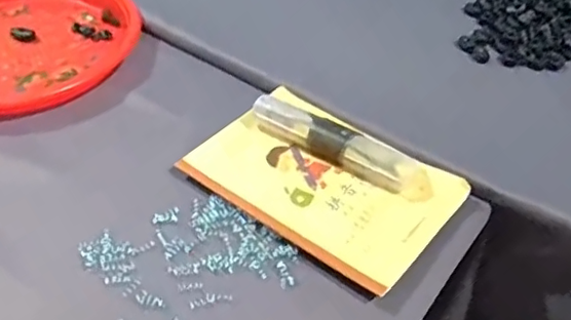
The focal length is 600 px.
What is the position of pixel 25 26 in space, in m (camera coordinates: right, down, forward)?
(-0.297, -0.153, 0.683)

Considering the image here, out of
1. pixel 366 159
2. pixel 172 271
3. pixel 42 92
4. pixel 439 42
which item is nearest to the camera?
pixel 172 271

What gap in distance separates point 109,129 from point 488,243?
1.210 ft

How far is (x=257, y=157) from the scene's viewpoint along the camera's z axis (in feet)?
1.731

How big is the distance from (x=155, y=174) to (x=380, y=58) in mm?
441

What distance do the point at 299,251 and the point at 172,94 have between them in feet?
0.741

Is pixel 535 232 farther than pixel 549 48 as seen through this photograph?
No

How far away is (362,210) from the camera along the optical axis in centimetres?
49.0

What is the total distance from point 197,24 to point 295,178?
56.4cm

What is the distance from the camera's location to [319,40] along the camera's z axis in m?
0.910

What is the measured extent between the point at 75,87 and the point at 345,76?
0.421 m

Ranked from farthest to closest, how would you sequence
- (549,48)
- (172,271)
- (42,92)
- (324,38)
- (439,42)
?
1. (324,38)
2. (439,42)
3. (549,48)
4. (42,92)
5. (172,271)

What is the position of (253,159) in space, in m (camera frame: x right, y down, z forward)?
(-0.028, 0.000, 0.527)

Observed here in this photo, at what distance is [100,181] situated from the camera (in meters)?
0.514

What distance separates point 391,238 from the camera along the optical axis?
18.44 inches

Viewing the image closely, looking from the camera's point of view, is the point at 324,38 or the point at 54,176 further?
the point at 324,38

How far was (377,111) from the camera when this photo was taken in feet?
2.887

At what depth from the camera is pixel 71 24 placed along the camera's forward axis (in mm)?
685

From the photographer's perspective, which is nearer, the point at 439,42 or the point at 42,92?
the point at 42,92

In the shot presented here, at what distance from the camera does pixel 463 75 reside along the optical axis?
761 millimetres

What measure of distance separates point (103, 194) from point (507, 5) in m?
0.505

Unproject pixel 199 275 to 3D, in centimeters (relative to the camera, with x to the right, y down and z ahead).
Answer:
(-6.4, 8.7, 44.9)

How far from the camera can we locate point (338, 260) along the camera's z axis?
0.449 m
